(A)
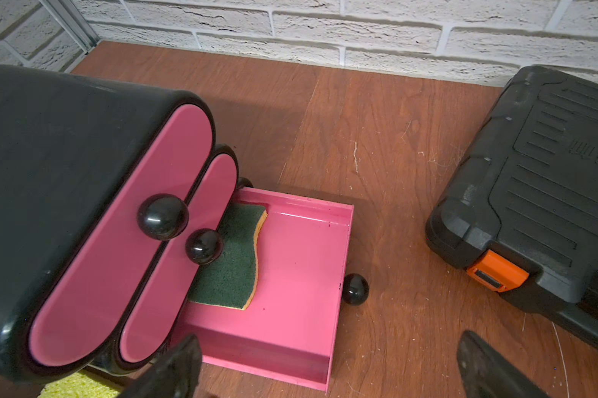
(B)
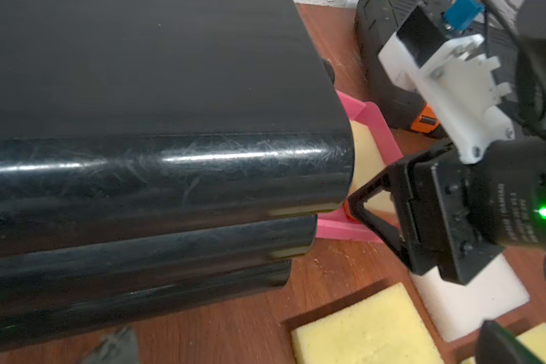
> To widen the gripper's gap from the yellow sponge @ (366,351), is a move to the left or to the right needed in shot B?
Left.
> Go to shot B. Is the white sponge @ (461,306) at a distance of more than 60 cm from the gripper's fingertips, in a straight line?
No.
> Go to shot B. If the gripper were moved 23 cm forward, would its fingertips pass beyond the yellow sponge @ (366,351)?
Yes.
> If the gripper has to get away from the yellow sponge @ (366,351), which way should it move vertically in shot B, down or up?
Up.
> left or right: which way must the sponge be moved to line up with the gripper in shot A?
Right.
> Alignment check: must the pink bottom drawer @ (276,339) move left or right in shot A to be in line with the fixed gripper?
Right.
